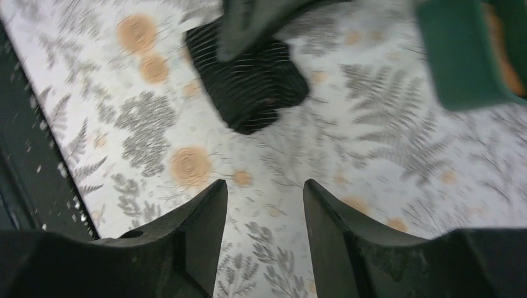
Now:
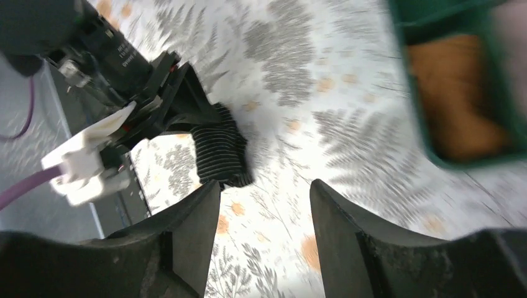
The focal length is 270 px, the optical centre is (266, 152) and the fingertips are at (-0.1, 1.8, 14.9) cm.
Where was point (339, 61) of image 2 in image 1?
[367, 16]
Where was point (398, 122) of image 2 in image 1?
[418, 81]
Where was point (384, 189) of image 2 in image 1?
[408, 144]
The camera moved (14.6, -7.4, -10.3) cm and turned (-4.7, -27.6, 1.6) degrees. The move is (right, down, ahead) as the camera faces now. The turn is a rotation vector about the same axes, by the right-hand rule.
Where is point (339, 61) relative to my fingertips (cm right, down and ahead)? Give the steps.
Match in image 1: (367, 16)
Lens distortion: small
Corrected for the turn = (367, 16) rotated by (4.7, 27.6, -1.6) degrees = (575, -85)
Disparity in x = 575 - 339 = 236 px
Pixels from centre = 575 - 266 = 309 px
Depth = (focal length × move right - pixels from centre × move ahead) / disparity = (270 × 14.6 - 309 × (-10.3)) / 236 = (3942 - (-3182.7)) / 236 = 7124.7 / 236 = 30.2 cm
Right of the camera ≈ 8.3 cm
Down from the camera ≈ -10.3 cm
From the fingertips = (right, down, depth) - fingertips = (8.3, -10.3, 30.2) - (-0.1, 1.8, 14.9) = (8.4, -12.1, 15.3) cm
Would closing now pinch that exact spot? no
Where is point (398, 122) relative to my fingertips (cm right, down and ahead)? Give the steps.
Match in image 1: (418, 81)
Lens distortion: small
Corrected for the turn = (418, 81) rotated by (4.7, 27.6, -1.6) degrees = (691, -5)
Disparity in x = 691 - 398 = 293 px
Pixels from centre = 691 - 266 = 425 px
Depth = (focal length × move right - pixels from centre × move ahead) / disparity = (270 × 14.6 - 425 × (-10.3)) / 293 = (3942 - (-4377.5)) / 293 = 8319.5 / 293 = 28.4 cm
Right of the camera = (x - centre x) × depth / focal length = (398 - 266) × 28.4 / 270 = 13.9 cm
Down from the camera = (y - centre y) × depth / focal length = (122 - 152) × 28.4 / 270 = -3.2 cm
From the fingertips = (right, down, depth) - fingertips = (13.9, -3.2, 28.4) - (-0.1, 1.8, 14.9) = (14.0, -5.0, 13.5) cm
Would closing now pinch that exact spot? no
